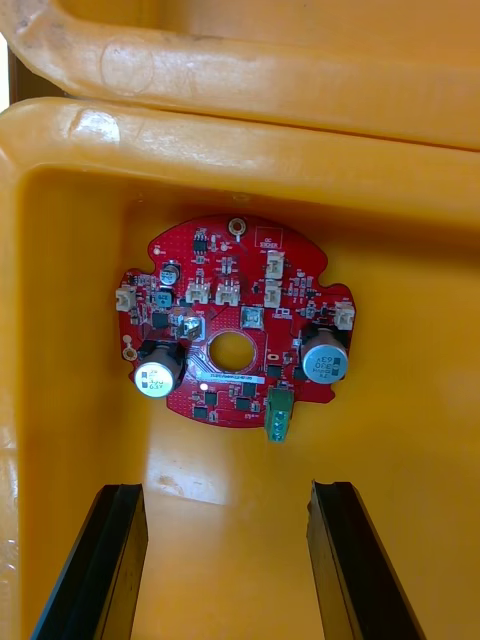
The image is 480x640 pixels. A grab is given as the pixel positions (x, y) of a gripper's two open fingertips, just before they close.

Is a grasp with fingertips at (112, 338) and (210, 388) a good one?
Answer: No

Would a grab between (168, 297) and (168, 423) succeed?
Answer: Yes

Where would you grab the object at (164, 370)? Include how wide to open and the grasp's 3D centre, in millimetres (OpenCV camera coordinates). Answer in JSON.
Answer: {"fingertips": [[158, 320], [165, 403]], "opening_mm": 38, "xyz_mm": [-27, 21, 158]}

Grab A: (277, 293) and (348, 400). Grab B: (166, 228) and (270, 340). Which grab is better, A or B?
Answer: A

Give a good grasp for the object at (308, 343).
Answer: [[279, 353], [380, 323]]

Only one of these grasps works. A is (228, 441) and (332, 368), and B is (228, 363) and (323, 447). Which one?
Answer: B

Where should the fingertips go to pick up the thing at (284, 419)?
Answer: [[238, 406], [316, 412]]

